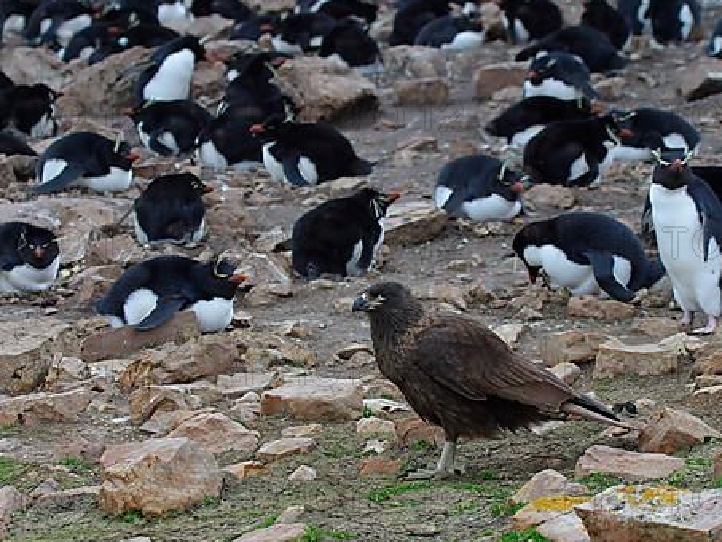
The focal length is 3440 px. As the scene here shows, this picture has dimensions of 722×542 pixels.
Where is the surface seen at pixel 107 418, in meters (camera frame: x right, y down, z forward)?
(-1.16, 0.67, 15.74)

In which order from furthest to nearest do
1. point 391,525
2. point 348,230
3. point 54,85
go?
point 54,85 → point 348,230 → point 391,525

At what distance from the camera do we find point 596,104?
31141mm

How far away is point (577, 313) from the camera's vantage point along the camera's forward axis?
2005 centimetres

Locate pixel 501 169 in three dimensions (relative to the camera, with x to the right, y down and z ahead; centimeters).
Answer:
(100, -72, 2454)

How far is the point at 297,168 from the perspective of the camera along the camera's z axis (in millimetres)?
27372

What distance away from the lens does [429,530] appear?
36.6 feet

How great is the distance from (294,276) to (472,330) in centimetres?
944

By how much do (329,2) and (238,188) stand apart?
1508 centimetres

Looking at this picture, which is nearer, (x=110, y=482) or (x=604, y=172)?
(x=110, y=482)

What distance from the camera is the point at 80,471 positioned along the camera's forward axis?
13792mm

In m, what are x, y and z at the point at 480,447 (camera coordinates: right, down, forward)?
(0.48, 0.71, 13.91)

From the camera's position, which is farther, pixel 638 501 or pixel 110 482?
pixel 110 482

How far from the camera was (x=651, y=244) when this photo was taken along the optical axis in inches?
922

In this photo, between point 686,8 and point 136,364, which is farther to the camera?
point 686,8

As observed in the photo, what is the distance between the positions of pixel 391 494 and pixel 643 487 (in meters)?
2.43

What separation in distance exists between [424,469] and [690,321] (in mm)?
6758

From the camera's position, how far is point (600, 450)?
12.3 m

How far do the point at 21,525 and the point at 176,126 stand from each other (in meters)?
18.1

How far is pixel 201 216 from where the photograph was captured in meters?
23.9

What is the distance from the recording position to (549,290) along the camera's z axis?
21.1 meters

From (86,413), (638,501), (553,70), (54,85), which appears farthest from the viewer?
(54,85)

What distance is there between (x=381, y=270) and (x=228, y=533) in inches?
457
